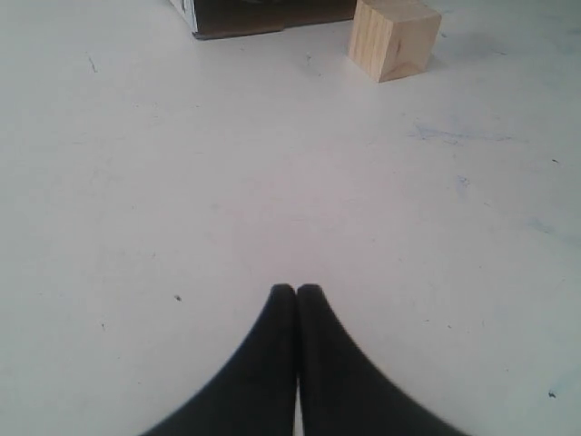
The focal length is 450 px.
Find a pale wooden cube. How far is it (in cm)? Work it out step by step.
Location: (392, 37)
Edge pixels: (349, 41), (435, 41)
Span in the image = 435 - 349 = 86 px
Physical span ≈ 8.4 cm
Distance from the camera = focal length * physical span / span in the image = 450 * 8.4 / 86 = 44.0 cm
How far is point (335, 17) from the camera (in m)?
0.55
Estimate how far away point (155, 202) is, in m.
0.30
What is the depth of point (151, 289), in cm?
25.6
